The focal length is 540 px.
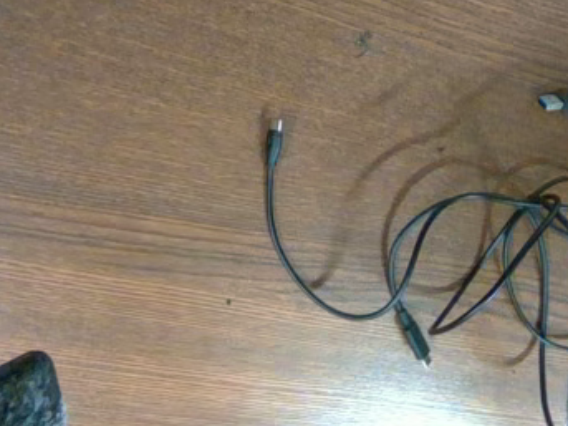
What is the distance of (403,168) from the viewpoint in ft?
1.13

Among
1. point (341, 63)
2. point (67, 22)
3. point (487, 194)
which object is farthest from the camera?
point (487, 194)

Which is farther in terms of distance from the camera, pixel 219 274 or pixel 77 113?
pixel 219 274

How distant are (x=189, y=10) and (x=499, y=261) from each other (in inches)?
10.18

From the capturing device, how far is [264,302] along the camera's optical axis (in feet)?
1.11

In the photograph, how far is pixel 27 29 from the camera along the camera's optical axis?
297mm

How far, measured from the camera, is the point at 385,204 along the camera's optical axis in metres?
0.34

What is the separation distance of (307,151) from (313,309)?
0.10 m

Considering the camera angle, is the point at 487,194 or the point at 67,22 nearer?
the point at 67,22

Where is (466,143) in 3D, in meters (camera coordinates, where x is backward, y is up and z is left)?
(-0.350, 0.047, -0.122)

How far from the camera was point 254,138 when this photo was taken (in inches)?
12.79

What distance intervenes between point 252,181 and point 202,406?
0.465ft

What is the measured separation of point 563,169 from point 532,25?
4.06 inches

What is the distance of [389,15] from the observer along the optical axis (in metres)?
0.33

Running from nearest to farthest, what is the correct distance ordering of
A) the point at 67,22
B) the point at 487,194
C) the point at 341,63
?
the point at 67,22 < the point at 341,63 < the point at 487,194

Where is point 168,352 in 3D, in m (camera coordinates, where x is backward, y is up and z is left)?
(-0.331, -0.083, 0.068)

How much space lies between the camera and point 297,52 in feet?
1.06

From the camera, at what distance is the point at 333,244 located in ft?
1.12

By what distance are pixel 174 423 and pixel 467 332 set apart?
0.20 m

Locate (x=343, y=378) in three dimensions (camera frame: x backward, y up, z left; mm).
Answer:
(-354, -108, -40)

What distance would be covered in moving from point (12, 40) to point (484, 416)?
382mm

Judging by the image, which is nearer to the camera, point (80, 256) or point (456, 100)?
point (80, 256)

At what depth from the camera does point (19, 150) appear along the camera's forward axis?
303mm
